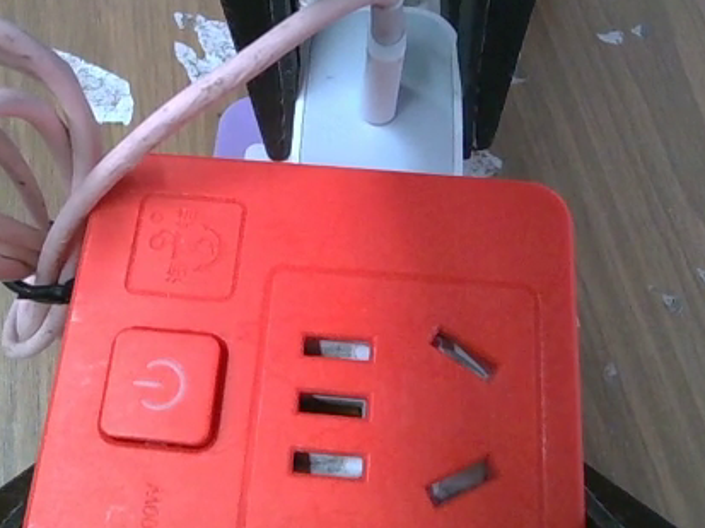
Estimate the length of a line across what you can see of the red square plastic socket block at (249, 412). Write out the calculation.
Physical size ~ 5.8 cm
Edges: (50, 412), (579, 412)
Size in the image = 579 - 50 = 529 px
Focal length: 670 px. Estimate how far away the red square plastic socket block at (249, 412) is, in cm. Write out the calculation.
Distance = focal length * physical size / size in the image = 670 * 5.8 / 529 = 7.3 cm
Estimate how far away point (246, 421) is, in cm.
7.2
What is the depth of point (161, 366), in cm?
7.3
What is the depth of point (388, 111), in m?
0.107
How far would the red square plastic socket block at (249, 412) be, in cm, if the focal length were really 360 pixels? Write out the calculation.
Distance = focal length * physical size / size in the image = 360 * 5.8 / 529 = 3.9 cm
